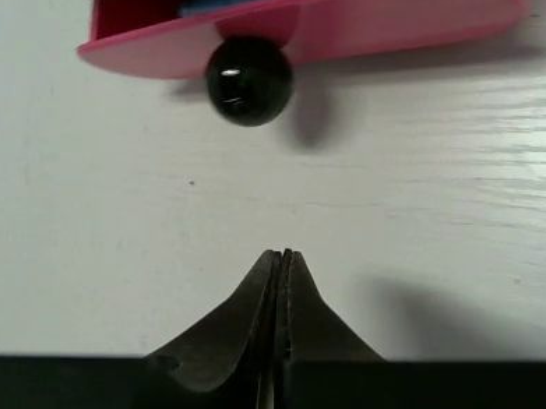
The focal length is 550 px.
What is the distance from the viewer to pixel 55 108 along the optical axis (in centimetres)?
35.3

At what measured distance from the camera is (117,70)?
0.245 metres

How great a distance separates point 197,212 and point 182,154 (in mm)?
31

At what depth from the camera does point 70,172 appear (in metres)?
0.334

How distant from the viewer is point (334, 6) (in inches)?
5.83

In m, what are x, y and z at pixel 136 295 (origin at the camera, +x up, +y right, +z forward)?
(-0.046, -0.069, 0.282)

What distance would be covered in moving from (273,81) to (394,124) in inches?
1.75

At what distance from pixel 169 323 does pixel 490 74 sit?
17.9cm

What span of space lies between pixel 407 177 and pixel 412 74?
1.39 inches

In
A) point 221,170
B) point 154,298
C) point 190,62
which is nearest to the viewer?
point 190,62

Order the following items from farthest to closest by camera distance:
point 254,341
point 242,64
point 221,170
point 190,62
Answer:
point 221,170
point 190,62
point 242,64
point 254,341

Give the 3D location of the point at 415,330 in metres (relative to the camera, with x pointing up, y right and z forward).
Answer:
(-0.041, 0.047, 0.177)

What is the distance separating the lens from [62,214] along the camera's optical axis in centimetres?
33.8

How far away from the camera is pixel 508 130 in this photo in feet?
0.526

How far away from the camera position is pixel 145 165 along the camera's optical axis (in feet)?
0.929

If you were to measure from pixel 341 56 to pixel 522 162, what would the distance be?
7.2 centimetres

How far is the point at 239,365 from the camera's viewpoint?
7.4 centimetres

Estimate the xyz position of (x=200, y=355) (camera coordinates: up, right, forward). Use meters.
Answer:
(-0.022, -0.010, 0.079)

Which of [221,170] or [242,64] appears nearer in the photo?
[242,64]

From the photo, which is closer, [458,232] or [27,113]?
[458,232]

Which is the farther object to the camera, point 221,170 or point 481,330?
point 221,170

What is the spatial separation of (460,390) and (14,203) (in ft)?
1.305

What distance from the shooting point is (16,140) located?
0.389m
